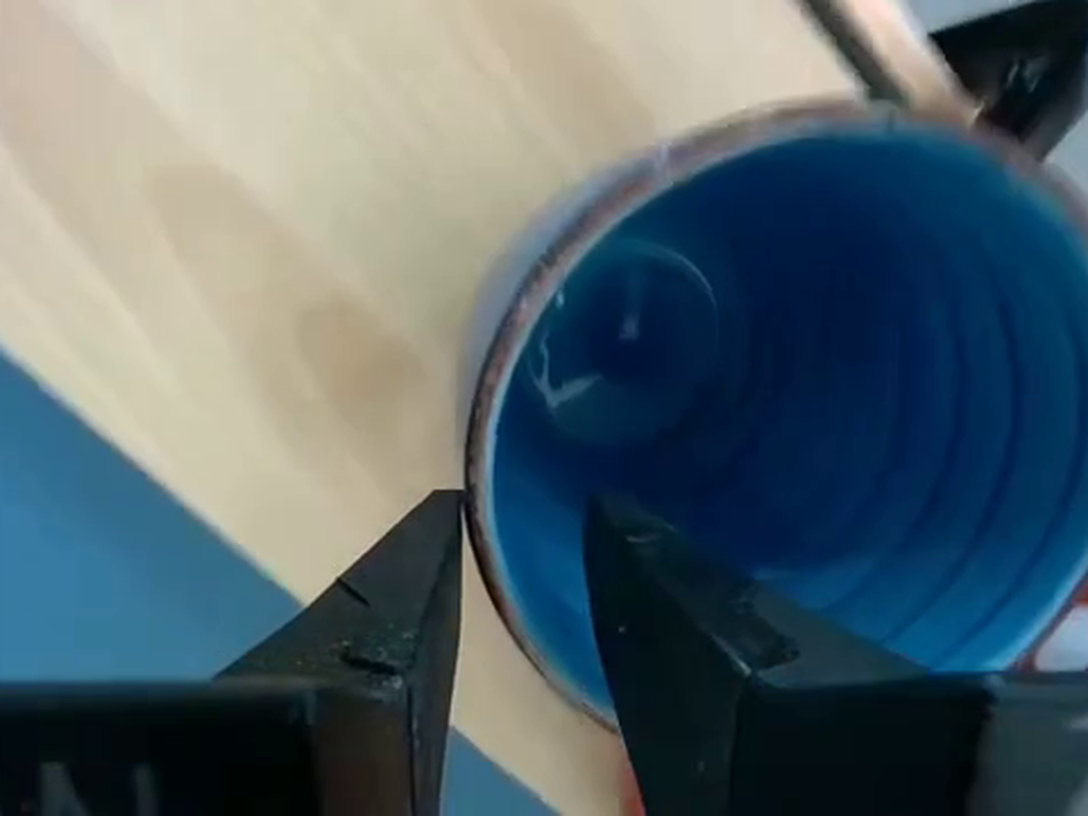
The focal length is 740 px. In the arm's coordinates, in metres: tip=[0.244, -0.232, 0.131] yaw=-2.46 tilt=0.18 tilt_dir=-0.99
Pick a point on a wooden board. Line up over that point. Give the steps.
Wooden board: at (205, 191)
Where the gripper would land: (507, 420)
Gap right in the picture: about -0.073 m
Gap up in the picture: about 0.058 m
Picture right, in the arm's axes = (cos(yaw), sin(yaw)) = (cos(-2.46), sin(-2.46)) = (-0.777, -0.630)
Picture up, in the arm's axes = (-sin(yaw), cos(yaw)) = (0.630, -0.777)
Move = gap right * picture right + gap up * picture up = -0.073 * (-0.777, -0.630) + 0.058 * (0.630, -0.777) = (0.093, 0.001) m
New position = tip + move = (0.244, -0.232) + (0.093, 0.001) = (0.337, -0.231) m
Length of the move = sqrt(0.093^2 + 0.001^2) = 0.093 m
Lined up before moving (within 0.02 m)? 0.093 >= 0.02, so no
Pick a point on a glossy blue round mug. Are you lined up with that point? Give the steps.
Glossy blue round mug: at (712, 341)
Where the gripper would land: (507, 420)
Gap right in the picture: about 0.050 m
Gap up in the picture: about 0.022 m
Picture right, in the arm's axes = (cos(yaw), sin(yaw)) = (cos(-2.46), sin(-2.46)) = (-0.777, -0.630)
Picture up, in the arm's axes = (-sin(yaw), cos(yaw)) = (0.630, -0.777)
Move = gap right * picture right + gap up * picture up = 0.050 * (-0.777, -0.630) + 0.022 * (0.630, -0.777) = (-0.025, -0.049) m
New position = tip + move = (0.244, -0.232) + (-0.025, -0.049) = (0.219, -0.281) m
Length of the move = sqrt((-0.025)^2 + (-0.049)^2) = 0.055 m
Lined up (within 0.02 m)? 0.055 >= 0.02, so no
